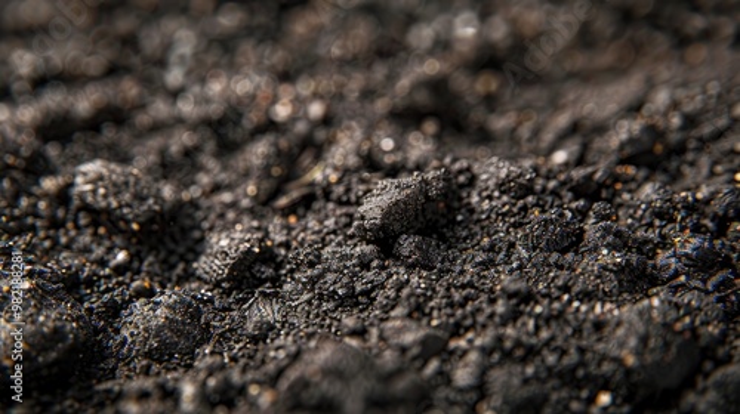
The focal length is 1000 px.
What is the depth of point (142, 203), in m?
0.18
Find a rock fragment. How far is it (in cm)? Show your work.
Position in the image: (404, 206)
Edge pixels: (352, 229), (452, 185)
Span in the image = sqrt((452 - 352)^2 + (229 - 185)^2) = 109 px
Real span ≈ 1.8 cm
Depth = focal length * real span / span in the image = 1000 * 1.8 / 109 = 16.5 cm
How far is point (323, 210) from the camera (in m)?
0.17
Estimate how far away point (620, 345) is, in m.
0.14
